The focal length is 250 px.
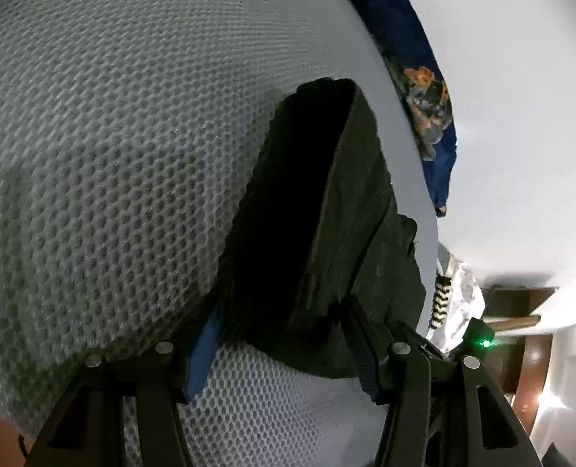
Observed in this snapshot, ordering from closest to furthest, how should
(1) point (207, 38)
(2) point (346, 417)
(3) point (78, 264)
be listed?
(3) point (78, 264) → (1) point (207, 38) → (2) point (346, 417)

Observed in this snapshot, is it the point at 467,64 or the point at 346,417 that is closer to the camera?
the point at 346,417

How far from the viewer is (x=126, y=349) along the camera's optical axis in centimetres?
7.8

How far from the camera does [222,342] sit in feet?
0.38

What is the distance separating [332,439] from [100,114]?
0.32 meters

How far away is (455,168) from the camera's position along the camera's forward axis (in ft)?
2.35

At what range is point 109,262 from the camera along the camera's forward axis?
0.08 m

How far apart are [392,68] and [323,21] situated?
11.35 inches

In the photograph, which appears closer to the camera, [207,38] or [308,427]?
[207,38]

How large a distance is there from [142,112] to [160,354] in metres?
0.10

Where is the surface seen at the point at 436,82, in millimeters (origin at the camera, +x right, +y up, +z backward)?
(338, 338, -423)

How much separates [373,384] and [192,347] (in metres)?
0.06

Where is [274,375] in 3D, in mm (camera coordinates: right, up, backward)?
(-8, -91, -142)

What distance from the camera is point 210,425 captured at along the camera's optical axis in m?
0.10

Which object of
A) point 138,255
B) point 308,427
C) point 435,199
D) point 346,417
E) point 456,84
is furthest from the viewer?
point 435,199

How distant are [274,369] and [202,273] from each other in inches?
3.16

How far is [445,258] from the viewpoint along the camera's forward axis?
3.760 feet

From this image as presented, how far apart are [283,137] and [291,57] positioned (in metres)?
0.09

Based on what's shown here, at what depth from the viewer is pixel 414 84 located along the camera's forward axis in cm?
43.5

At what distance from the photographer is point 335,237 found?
12.1 cm

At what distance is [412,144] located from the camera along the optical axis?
0.55 metres

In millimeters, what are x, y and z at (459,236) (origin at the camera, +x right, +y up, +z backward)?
(858, -19, -1057)
